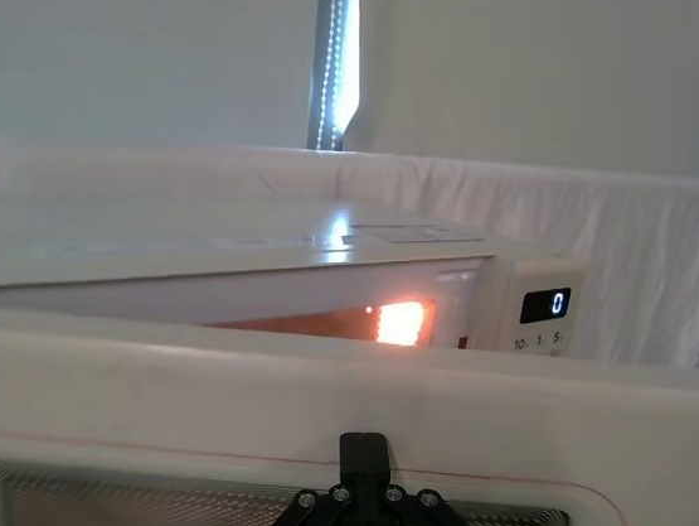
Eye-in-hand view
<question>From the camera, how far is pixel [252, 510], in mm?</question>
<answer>173</answer>
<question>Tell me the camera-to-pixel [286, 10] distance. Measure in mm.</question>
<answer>771</answer>
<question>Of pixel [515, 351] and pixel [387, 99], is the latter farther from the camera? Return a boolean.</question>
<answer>true</answer>
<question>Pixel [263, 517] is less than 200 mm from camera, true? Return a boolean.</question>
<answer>true</answer>
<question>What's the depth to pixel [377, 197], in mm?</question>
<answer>652</answer>
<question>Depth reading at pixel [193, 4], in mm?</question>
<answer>709</answer>
